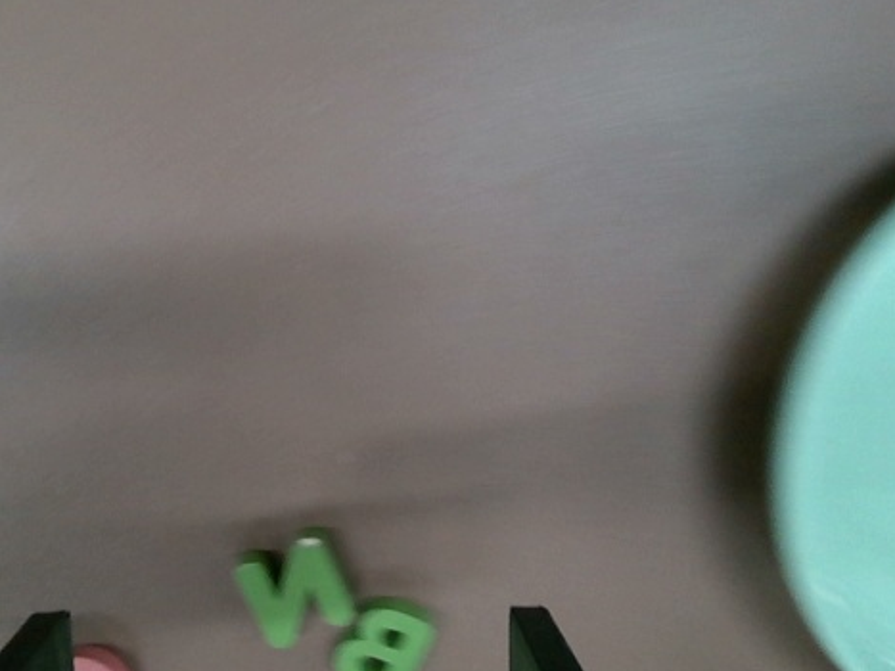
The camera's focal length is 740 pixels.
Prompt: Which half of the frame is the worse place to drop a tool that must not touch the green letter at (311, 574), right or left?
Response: left

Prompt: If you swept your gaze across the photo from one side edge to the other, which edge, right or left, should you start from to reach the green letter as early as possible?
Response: left

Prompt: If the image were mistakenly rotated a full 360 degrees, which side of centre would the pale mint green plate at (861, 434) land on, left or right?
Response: right

